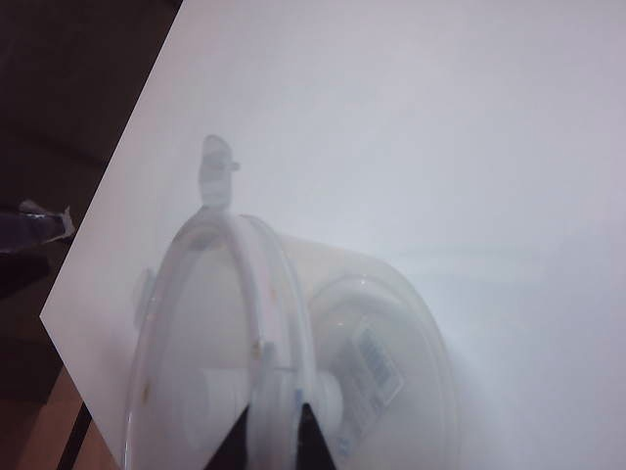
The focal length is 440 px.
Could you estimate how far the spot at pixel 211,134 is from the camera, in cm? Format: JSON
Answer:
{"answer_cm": 45.3}
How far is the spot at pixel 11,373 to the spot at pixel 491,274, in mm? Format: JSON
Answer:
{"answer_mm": 1921}
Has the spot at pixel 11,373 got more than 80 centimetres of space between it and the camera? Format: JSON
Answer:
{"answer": true}
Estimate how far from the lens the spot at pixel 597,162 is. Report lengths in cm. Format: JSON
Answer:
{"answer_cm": 18.1}
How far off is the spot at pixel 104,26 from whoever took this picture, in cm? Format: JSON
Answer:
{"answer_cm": 174.9}
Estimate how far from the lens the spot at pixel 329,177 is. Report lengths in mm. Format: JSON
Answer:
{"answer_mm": 298}
